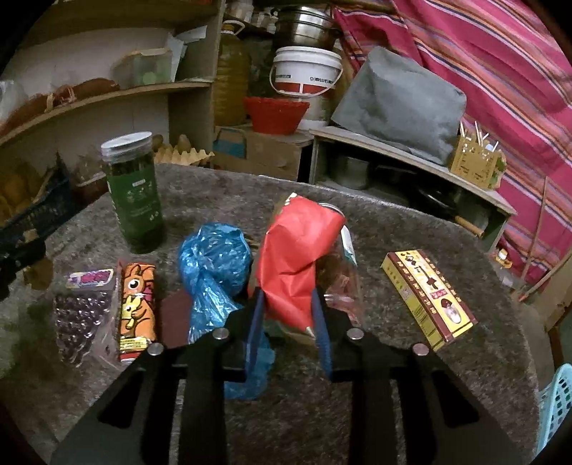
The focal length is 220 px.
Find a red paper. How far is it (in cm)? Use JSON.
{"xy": [302, 233], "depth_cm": 12.9}
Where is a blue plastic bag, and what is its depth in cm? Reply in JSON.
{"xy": [213, 255], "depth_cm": 14.5}
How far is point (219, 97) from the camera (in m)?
0.677
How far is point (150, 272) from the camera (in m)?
0.166
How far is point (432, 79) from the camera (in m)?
0.470
